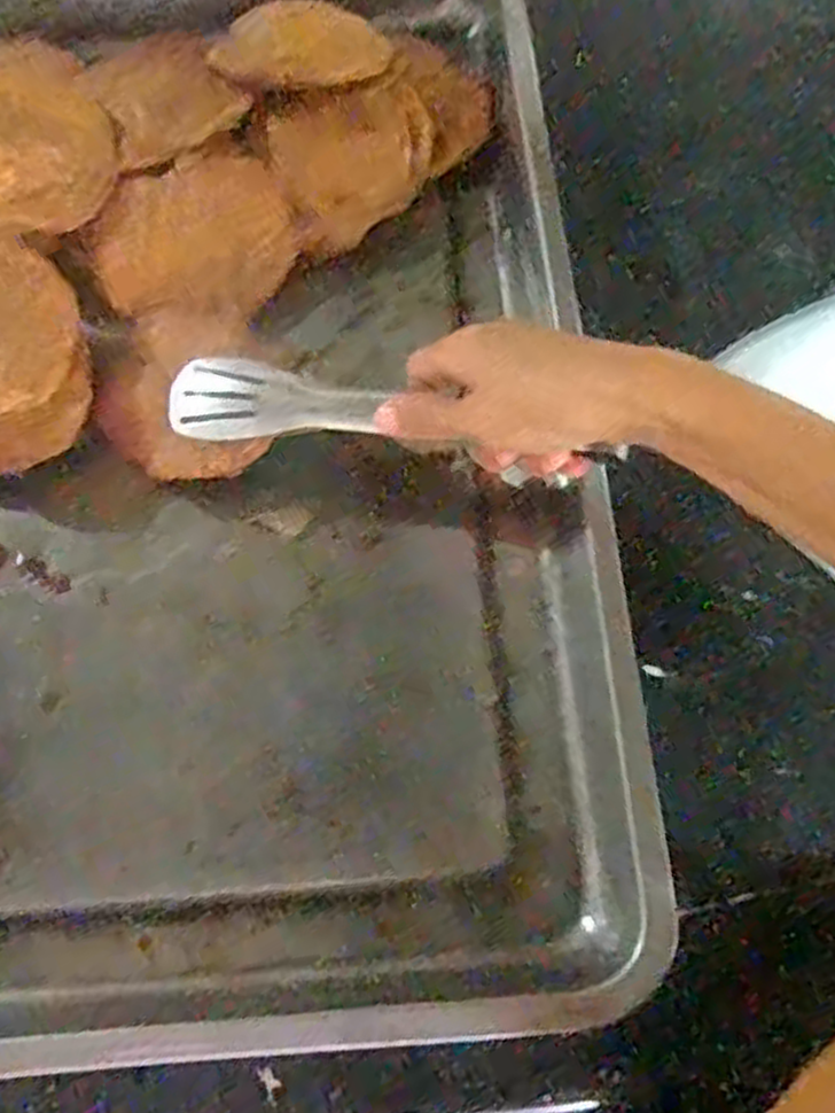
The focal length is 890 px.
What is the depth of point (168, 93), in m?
0.50
